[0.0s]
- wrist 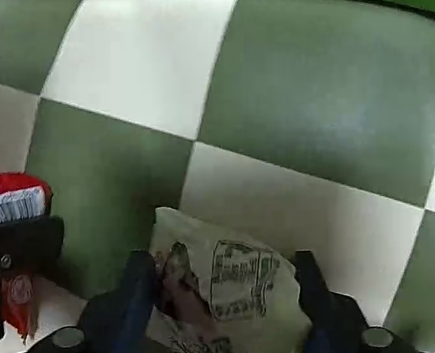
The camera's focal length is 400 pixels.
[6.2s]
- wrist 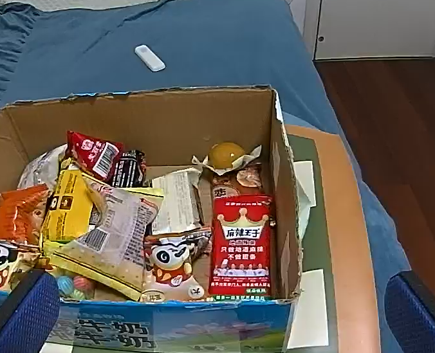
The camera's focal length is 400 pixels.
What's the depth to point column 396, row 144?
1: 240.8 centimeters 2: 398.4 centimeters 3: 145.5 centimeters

3: 145.5 centimeters

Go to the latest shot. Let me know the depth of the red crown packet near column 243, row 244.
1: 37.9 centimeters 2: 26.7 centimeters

1: 37.9 centimeters

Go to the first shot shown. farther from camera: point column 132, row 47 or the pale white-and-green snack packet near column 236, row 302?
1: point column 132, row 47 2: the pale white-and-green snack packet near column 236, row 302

1: point column 132, row 47

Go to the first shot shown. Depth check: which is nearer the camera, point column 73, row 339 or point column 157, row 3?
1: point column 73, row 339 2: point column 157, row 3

1: point column 73, row 339

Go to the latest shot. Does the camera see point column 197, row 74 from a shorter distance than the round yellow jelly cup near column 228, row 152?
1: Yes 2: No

2: No

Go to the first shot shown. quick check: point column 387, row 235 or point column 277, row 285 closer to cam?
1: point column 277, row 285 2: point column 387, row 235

1: point column 277, row 285

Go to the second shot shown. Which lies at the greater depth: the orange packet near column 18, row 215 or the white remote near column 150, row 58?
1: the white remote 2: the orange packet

1: the white remote

